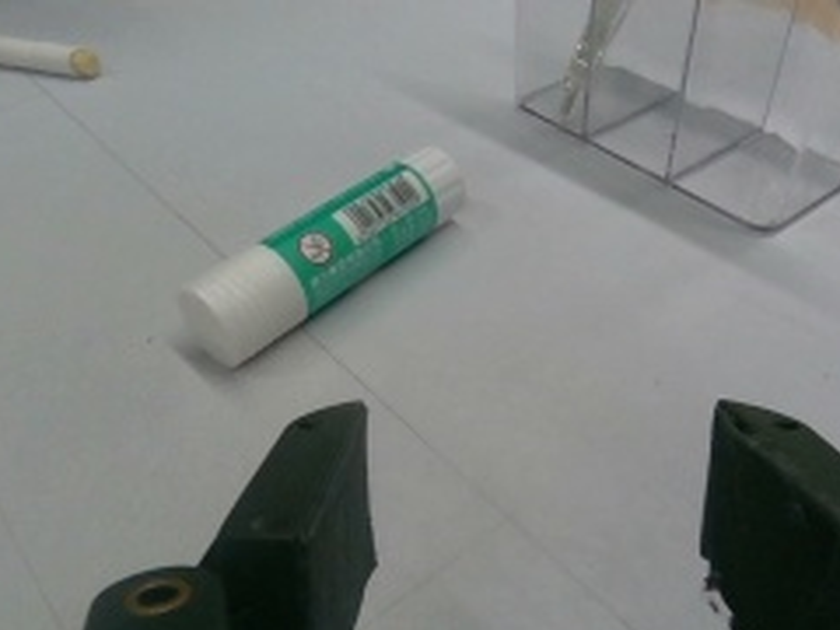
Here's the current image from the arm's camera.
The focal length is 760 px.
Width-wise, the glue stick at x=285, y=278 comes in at 0.9 in.
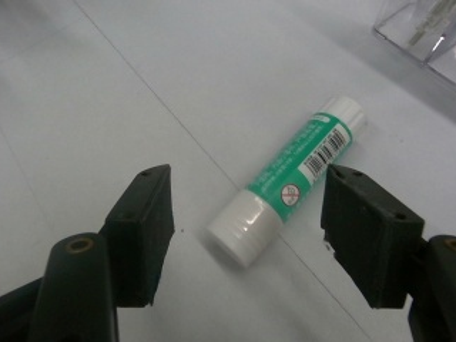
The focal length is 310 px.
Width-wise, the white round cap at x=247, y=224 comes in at 0.9 in.
